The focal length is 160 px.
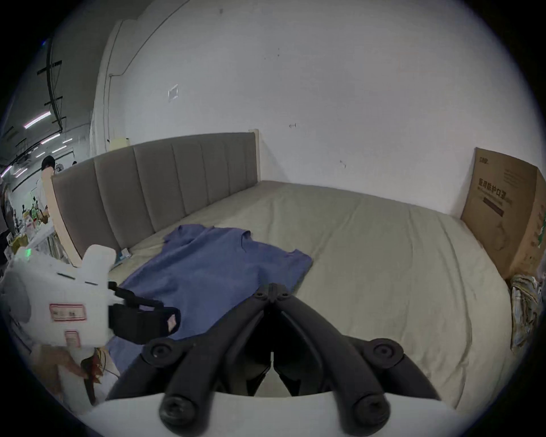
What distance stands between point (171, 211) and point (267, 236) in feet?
1.393

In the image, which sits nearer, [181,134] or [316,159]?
[316,159]

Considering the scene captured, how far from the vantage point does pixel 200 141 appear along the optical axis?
63.9cm

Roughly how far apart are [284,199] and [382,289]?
1.964ft

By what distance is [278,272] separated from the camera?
1.173ft

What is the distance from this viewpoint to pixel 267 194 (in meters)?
0.871

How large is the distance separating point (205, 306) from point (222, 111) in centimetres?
133.3

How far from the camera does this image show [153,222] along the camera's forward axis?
0.524 m

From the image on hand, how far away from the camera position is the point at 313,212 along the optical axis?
0.647 m

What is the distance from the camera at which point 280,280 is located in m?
0.335

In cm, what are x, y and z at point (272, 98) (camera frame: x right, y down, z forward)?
(-0.2, -80.0, 87.8)

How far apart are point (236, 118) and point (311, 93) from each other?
584 mm

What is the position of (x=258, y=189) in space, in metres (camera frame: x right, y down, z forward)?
(-0.090, -0.178, 0.968)

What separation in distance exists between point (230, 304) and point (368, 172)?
3.158 feet

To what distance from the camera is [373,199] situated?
80.5cm

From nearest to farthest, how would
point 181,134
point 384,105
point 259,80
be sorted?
1. point 384,105
2. point 259,80
3. point 181,134

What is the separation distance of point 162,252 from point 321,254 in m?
0.458

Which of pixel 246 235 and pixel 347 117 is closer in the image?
pixel 246 235

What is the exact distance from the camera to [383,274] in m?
0.326

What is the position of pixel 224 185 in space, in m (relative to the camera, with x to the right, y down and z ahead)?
(-0.264, -0.184, 0.845)

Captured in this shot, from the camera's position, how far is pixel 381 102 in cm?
60.7

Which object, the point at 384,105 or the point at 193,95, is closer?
the point at 384,105

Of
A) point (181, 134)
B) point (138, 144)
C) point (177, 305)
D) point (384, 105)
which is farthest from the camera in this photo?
point (181, 134)
